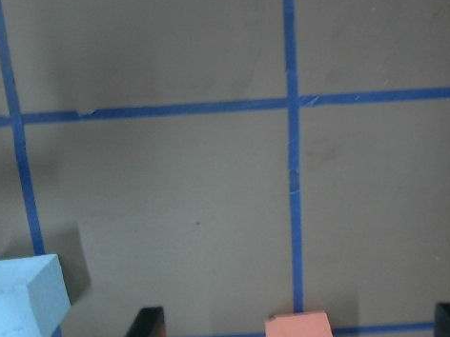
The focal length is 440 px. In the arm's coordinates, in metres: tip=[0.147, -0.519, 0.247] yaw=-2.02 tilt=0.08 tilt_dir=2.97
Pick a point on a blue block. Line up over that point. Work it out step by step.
Blue block: at (15, 302)
Spot straight below the gripper: (271, 166)
Gap right in the picture ~ -0.216 m
Gap up in the picture ~ -0.096 m
Picture right, in the arm's axes = (cos(yaw), sin(yaw)) = (cos(-2.02), sin(-2.02)) = (-0.434, -0.901)
Picture up, in the arm's axes = (-sin(yaw), cos(yaw)) = (0.901, -0.434)
Move = gap right * picture right + gap up * picture up = -0.216 * (-0.434, -0.901) + (-0.096) * (0.901, -0.434) = (0.007, 0.236) m
New position = tip + move = (0.147, -0.519) + (0.007, 0.236) = (0.154, -0.283) m
Length of the move = sqrt(0.007**2 + 0.236**2) = 0.236 m
Lined up before moving (within 0.02 m)? 0.236 >= 0.02, so no
